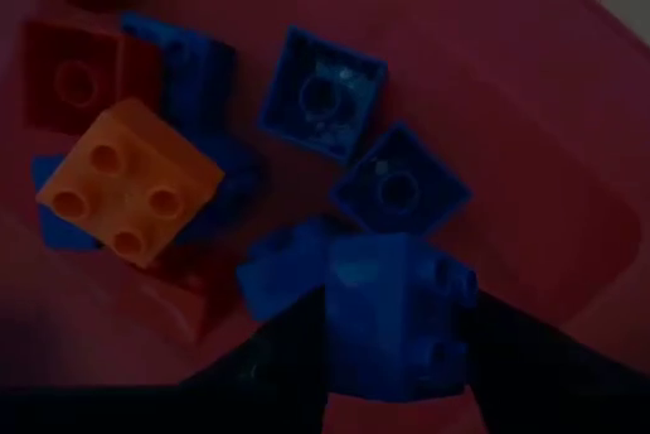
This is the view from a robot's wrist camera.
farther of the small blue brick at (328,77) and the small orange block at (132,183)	the small blue brick
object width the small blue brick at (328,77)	3.2 centimeters
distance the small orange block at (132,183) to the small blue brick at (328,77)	6.3 centimeters
